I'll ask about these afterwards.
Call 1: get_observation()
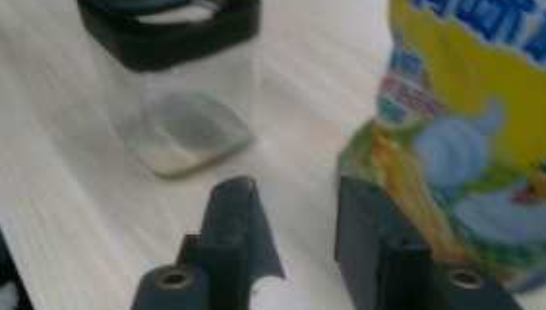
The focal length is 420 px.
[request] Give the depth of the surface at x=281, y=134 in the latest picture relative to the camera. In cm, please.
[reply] 25.9
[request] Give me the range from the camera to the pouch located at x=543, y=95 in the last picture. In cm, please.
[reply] 11.9
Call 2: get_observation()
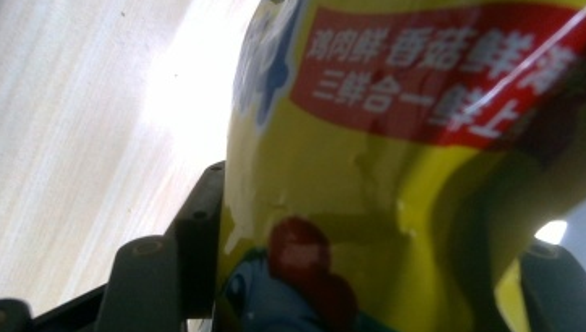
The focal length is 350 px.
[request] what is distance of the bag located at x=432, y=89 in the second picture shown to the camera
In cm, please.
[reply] 4.9
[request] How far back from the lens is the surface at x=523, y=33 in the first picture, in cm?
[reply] 12.0
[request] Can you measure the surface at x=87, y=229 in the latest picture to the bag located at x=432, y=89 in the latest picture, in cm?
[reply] 23.3
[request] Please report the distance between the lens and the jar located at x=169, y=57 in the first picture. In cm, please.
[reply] 17.9
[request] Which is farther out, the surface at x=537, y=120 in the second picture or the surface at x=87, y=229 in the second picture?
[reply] surface at x=87, y=229 in the second picture
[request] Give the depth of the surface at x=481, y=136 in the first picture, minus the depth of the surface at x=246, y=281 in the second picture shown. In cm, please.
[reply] 6.8
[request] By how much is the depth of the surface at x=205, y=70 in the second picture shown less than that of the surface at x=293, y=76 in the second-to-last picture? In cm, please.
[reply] 4.7
